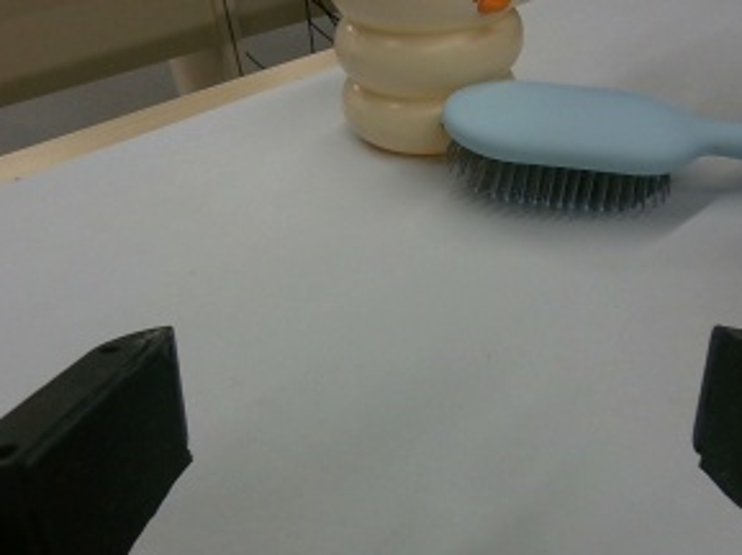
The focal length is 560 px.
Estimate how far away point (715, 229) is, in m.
0.254
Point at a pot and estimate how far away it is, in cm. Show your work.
Pixel: (424, 86)
Edges: (347, 78), (509, 78)
Span in the image = 509 - 347 = 162 px
True span ~ 8.6 cm
Distance from the camera = focal length * true span / span in the image = 560 * 8.6 / 162 = 29.7 cm
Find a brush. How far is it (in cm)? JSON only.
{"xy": [571, 132], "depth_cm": 24.3}
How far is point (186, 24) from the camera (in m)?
1.529
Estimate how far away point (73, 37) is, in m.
1.384
